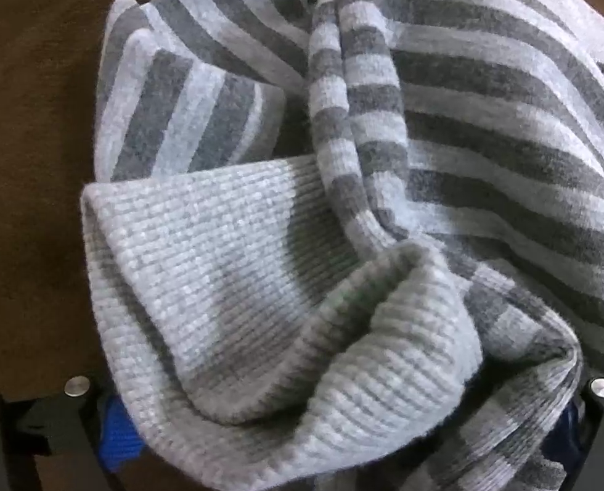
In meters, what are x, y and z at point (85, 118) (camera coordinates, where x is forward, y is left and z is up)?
(0.109, 0.075, 0.041)

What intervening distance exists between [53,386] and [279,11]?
0.455 feet

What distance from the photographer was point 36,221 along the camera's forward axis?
9.9cm

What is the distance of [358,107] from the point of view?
83 mm

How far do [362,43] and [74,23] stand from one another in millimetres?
119

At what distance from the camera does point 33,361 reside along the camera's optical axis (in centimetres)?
9.1

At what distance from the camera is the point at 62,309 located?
0.097 m

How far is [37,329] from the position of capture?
0.094 meters

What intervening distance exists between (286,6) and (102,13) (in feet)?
0.257

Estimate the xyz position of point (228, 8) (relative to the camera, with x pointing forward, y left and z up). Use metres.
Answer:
(0.103, 0.025, 0.075)

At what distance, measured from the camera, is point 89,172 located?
106 mm

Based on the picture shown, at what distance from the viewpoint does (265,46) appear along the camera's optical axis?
0.104 meters

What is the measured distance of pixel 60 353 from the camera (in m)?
0.094

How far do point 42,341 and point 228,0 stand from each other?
0.122 metres

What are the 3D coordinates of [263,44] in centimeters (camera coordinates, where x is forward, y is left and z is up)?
(10.5, 1.3, 6.1)

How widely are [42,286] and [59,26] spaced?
102 mm

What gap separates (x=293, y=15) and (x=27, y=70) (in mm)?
105

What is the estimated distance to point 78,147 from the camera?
10.6 centimetres
